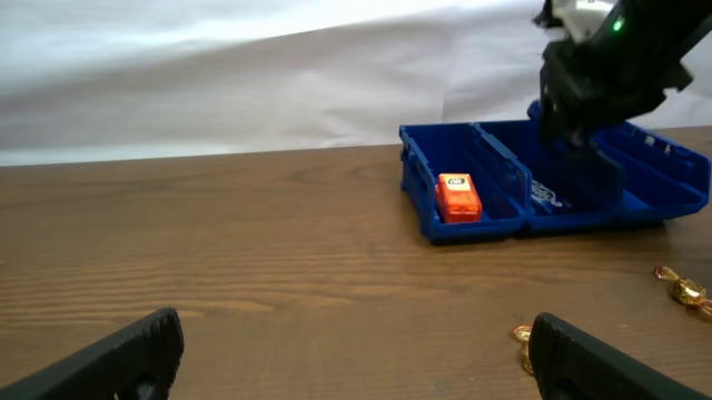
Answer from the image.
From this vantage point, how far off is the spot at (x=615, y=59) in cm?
27.1 centimeters
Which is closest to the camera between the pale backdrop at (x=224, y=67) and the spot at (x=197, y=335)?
the spot at (x=197, y=335)
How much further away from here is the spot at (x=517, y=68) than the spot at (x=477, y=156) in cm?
11.8 centimeters
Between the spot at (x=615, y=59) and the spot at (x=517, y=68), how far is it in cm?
32.0 centimeters
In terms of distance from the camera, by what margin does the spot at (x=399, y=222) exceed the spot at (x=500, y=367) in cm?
16.4 centimeters
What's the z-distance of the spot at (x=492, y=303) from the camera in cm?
32.0 centimeters
